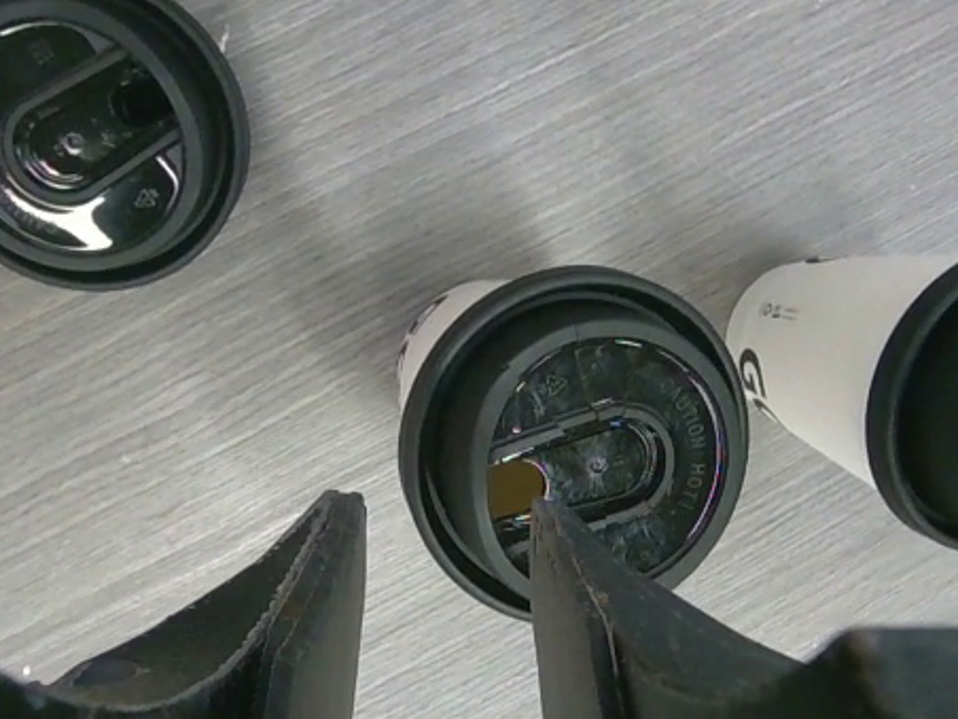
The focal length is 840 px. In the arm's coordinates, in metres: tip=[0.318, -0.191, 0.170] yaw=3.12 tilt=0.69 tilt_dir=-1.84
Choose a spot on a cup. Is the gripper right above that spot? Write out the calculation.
Cup: pixel (573, 384)
Where the gripper would land: (408, 450)
Gap right in the image ≈ 0.036 m
Gap up in the image ≈ 0.016 m
Image right, in the arm's axes = (cos(yaw), sin(yaw)) = (cos(3.12), sin(3.12)) = (-1.000, 0.022)
Image up, in the arm's axes = (-sin(yaw), cos(yaw)) = (-0.022, -1.000)
Move = gap right × image right + gap up × image up = 0.036 × (-1.000, 0.022) + 0.016 × (-0.022, -1.000) = (-0.036, -0.015) m
Goal = tip + move = (0.318, -0.191) + (-0.036, -0.015) = (0.282, -0.206) m
Length of the move = √((-0.036)² + (-0.015)²) = 0.039 m
Lined up (within 0.02 m)? 0.039 ≥ 0.02, so no
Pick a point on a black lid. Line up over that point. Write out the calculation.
Black lid: pixel (77, 130)
Where the gripper would land: (408, 450)
Gap right in the image ≈ -0.079 m
Gap up in the image ≈ 0.075 m
Image right, in the arm's axes = (cos(yaw), sin(yaw)) = (cos(3.12), sin(3.12)) = (-1.000, 0.022)
Image up, in the arm's axes = (-sin(yaw), cos(yaw)) = (-0.022, -1.000)
Move = gap right × image right + gap up × image up = -0.079 × (-1.000, 0.022) + 0.075 × (-0.022, -1.000) = (0.077, -0.077) m
Goal = tip + move = (0.318, -0.191) + (0.077, -0.077) = (0.395, -0.268) m
Length of the move = √(0.077² + (-0.077)²) = 0.109 m
Lined up before the move (within 0.02 m)? 0.109 ≥ 0.02, so no
